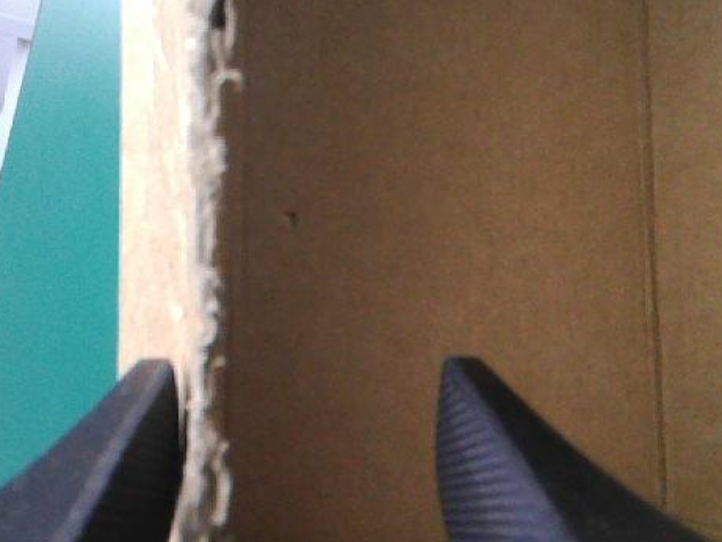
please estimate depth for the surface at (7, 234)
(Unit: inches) Close to 23.1 inches.
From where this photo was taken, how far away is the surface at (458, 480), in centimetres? Somewhere near 10.9 centimetres.
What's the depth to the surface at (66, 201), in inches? Looks like 20.8 inches.
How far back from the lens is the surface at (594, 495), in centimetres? The camera is 8.3 centimetres from the surface at (594, 495).
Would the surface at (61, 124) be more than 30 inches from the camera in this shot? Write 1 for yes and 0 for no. 0
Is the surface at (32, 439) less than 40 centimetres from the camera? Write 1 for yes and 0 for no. 0
